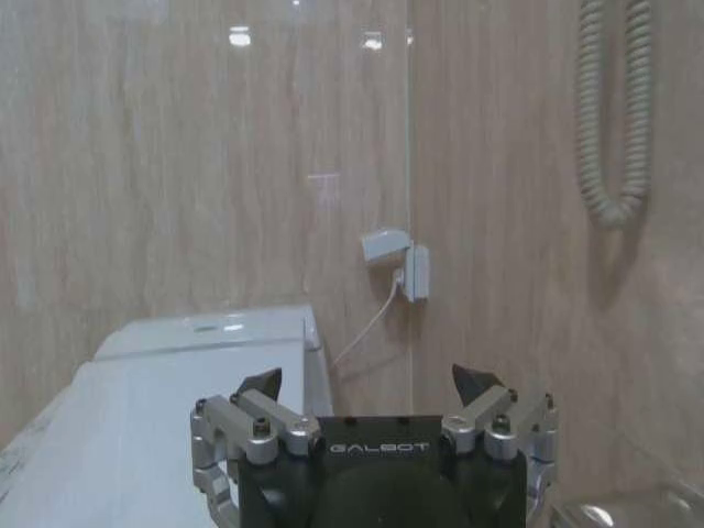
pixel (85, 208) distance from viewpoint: 84.4 centimetres
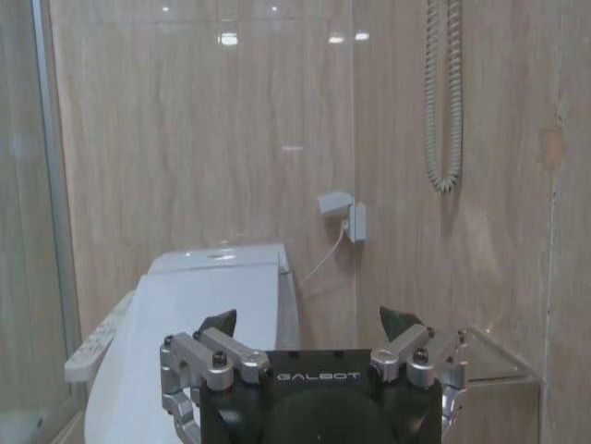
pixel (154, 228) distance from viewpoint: 103.5 centimetres
